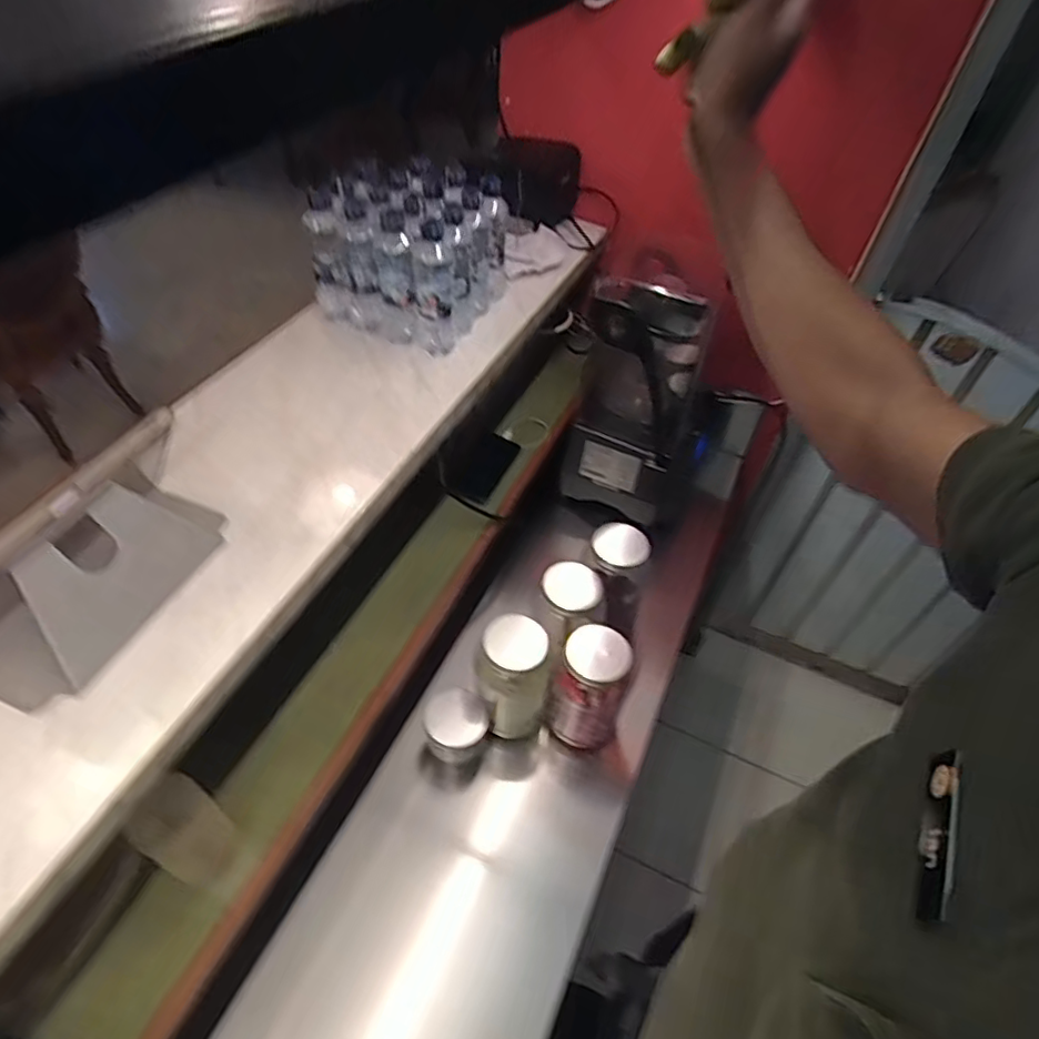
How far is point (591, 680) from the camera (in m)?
0.892
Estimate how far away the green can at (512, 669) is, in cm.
95.8
